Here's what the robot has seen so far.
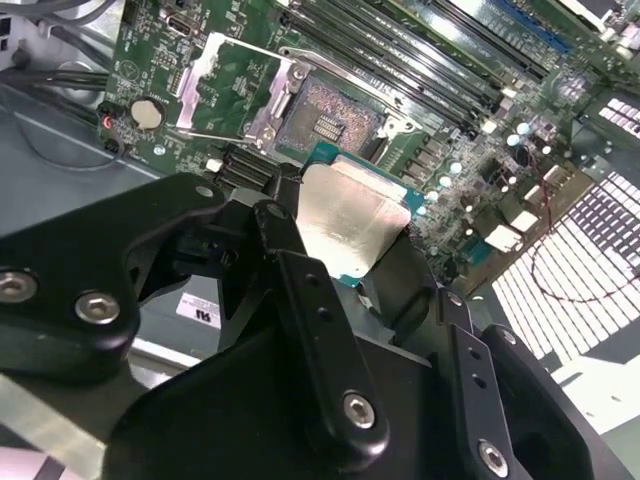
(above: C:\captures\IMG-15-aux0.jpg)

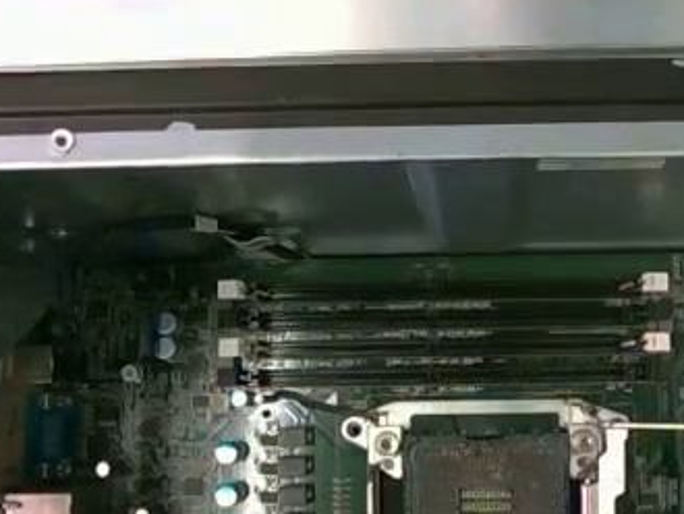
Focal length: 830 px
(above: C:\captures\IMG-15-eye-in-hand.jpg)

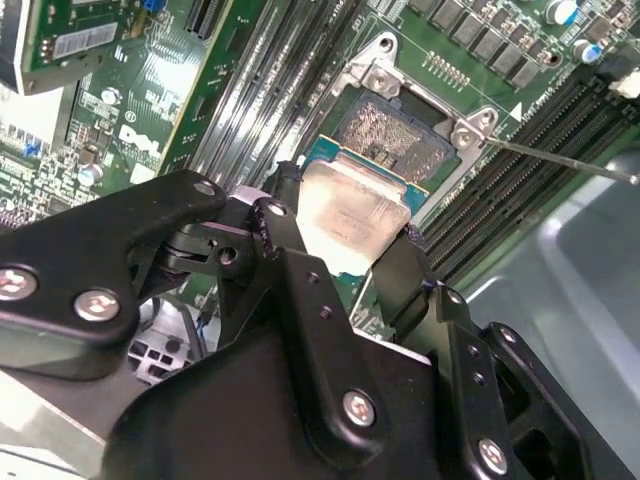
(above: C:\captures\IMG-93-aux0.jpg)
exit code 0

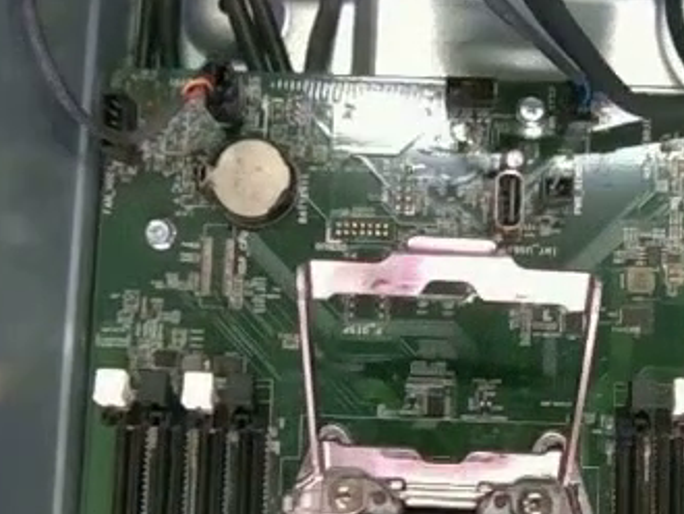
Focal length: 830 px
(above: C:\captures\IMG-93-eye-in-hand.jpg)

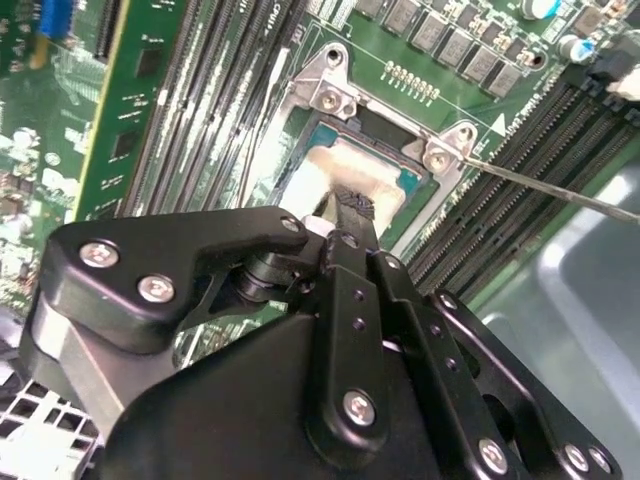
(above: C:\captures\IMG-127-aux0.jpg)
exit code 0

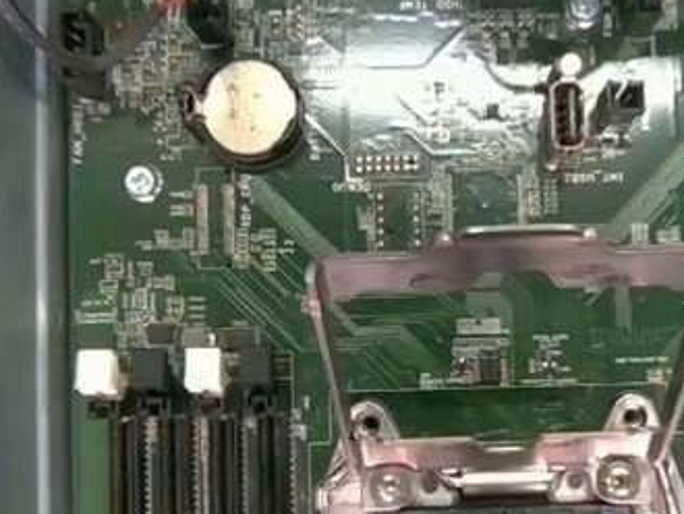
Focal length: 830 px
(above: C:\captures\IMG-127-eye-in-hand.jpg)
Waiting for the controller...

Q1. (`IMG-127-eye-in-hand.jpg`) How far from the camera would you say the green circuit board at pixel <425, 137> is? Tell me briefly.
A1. Close to 178 millimeters.

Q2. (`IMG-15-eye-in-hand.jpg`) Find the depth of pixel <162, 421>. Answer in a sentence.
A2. It's about 308 millimeters away.

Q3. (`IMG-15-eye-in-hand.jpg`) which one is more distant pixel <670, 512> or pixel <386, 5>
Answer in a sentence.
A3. Pixel <386, 5> is further away.

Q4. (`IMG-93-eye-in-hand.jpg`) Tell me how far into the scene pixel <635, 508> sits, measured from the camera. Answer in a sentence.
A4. Pixel <635, 508> sits about 191 millimeters away.

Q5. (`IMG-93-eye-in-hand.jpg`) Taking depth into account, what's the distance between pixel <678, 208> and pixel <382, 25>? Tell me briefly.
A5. Looks like 97 millimeters.

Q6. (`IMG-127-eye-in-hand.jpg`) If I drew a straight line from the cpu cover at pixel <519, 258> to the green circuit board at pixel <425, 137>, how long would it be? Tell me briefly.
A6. 69 millimeters or so.

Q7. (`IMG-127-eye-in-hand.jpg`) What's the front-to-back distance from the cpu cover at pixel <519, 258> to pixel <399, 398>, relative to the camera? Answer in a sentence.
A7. I'd say 57 millimeters.

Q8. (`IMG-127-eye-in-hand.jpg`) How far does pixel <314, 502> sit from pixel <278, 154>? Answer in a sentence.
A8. My estimate is 73 millimeters.

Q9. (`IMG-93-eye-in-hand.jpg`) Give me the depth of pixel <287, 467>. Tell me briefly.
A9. About 207 millimeters from the camera.

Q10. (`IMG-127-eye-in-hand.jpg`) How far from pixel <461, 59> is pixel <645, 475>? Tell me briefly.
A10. Somewhere around 96 millimeters.

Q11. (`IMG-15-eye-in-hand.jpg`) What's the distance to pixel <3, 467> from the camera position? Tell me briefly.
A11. 288 millimeters.

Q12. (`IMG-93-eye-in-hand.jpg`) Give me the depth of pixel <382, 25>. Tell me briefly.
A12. Close to 239 millimeters.

